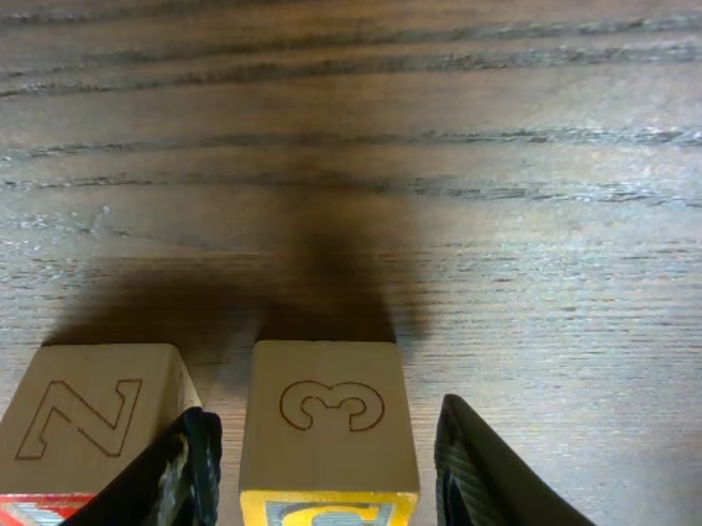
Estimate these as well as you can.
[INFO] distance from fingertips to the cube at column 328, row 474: 1.9 centimetres
